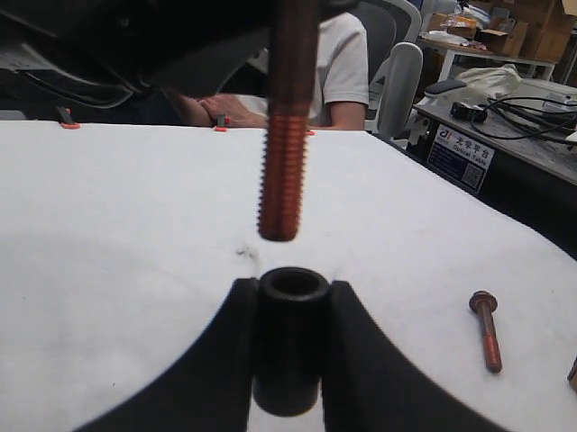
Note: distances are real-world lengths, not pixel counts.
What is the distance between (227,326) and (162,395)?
0.077 ft

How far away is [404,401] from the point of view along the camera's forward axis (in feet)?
0.217

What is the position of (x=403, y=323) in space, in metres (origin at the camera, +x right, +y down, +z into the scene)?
(0.080, 0.095, 0.323)

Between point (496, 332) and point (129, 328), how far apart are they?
263 millimetres

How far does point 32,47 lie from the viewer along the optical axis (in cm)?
12.4

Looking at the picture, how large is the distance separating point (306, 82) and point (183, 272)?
0.911 ft

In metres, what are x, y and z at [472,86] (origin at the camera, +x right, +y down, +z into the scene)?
(1.280, -0.781, 3.148)

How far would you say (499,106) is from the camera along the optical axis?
0.779 meters

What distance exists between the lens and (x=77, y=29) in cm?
10.8

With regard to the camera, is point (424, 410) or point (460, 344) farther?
point (460, 344)

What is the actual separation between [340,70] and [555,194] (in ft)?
1.973

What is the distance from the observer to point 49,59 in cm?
12.6

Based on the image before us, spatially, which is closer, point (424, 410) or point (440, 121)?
point (424, 410)

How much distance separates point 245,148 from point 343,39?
0.536 meters

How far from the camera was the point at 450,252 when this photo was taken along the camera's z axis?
0.430m

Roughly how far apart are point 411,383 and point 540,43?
157.83 inches

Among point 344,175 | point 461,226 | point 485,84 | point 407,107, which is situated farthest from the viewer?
point 485,84

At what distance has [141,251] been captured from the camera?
35.0cm

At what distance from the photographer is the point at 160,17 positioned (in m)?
0.117

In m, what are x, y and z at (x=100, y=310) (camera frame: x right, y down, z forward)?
(-0.127, 0.075, 0.286)

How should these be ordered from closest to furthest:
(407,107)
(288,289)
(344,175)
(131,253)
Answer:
1. (288,289)
2. (131,253)
3. (344,175)
4. (407,107)

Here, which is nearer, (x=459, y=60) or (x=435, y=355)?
(x=435, y=355)

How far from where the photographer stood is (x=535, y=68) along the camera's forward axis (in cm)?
358.3
